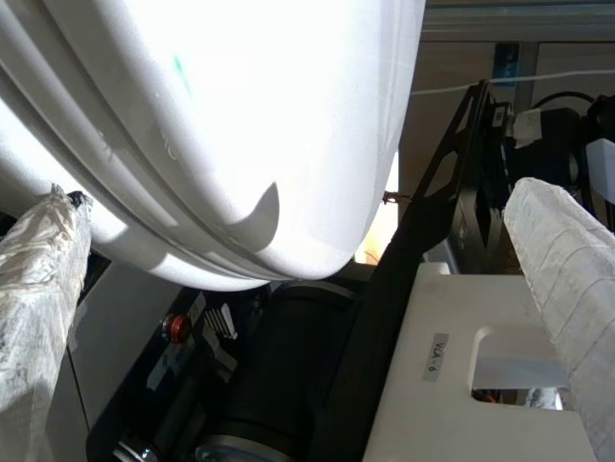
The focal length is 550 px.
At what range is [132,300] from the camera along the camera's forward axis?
17.74 inches

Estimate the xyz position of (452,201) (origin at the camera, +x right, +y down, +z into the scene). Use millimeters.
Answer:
(131, -27, 528)

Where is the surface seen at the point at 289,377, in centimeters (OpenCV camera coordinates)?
(-1.7, 12.5, 47.3)

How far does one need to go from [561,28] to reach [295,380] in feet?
3.378

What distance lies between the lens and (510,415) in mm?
358

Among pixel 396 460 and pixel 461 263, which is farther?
pixel 461 263

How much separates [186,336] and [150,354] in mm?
40

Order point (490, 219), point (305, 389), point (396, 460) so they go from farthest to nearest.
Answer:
point (490, 219), point (305, 389), point (396, 460)

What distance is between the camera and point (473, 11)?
3.927 ft

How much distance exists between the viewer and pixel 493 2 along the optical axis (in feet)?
3.883

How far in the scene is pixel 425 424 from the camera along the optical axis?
0.369 metres

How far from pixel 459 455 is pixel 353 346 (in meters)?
0.106

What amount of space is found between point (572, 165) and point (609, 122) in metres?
0.053

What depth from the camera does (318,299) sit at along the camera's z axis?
20.75 inches

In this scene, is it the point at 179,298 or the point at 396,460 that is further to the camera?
the point at 179,298

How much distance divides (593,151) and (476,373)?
0.302 meters

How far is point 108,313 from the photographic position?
423mm

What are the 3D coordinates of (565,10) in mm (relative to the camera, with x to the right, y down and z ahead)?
(503, -434, 1144)

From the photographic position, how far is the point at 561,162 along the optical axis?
61.9cm

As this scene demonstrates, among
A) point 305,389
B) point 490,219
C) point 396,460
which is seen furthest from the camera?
point 490,219

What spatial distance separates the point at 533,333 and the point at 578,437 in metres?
0.083

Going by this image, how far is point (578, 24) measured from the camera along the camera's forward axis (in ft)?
3.803

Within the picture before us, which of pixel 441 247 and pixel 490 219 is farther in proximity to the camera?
pixel 490 219
